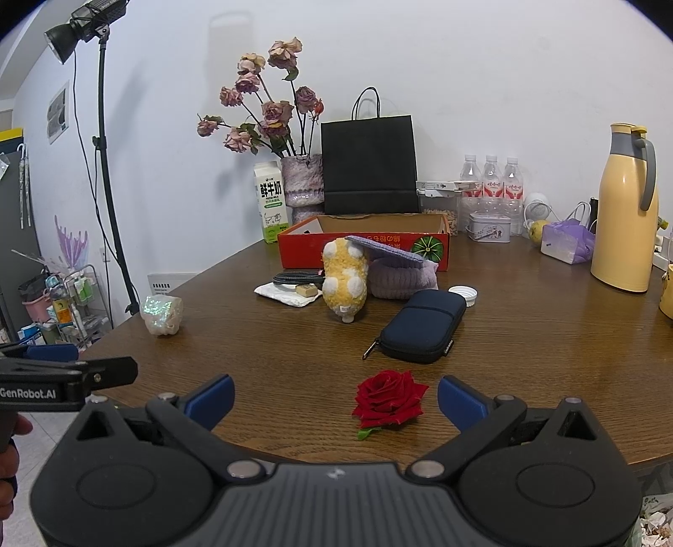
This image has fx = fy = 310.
Horizontal position check: is the purple pouch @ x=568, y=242 right or left of the yellow plush toy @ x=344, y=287 in the image? Right.
Measured against the purple pouch, does the red cardboard box @ x=300, y=251 sit left or right in the frame? Left.
With fingers that open to 99 millimetres, is the yellow plush toy too wide for the gripper to close around it? Write 1 for yes and 0 for no. 0
Is the red cardboard box @ x=300, y=251 positioned nearer to the camera than the yellow plush toy, or farther away from it? Answer with closer or farther. Farther.
